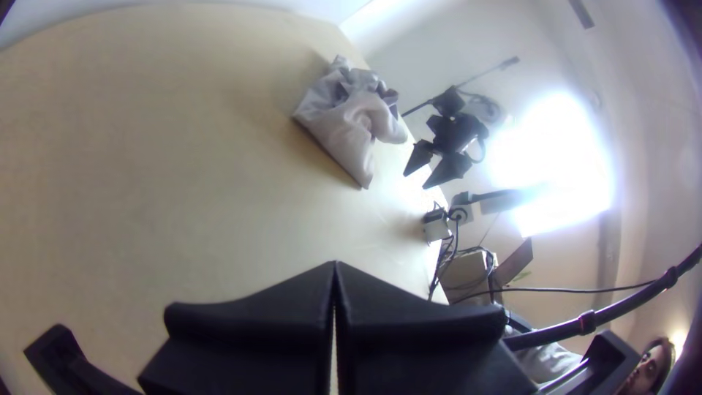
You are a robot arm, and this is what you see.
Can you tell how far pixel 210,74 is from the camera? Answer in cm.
around 29 cm
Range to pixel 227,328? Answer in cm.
around 4 cm
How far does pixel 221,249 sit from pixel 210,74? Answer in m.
around 0.24 m
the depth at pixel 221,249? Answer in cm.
around 24 cm
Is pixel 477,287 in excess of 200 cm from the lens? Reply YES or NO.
NO
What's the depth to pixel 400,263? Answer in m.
around 0.48 m
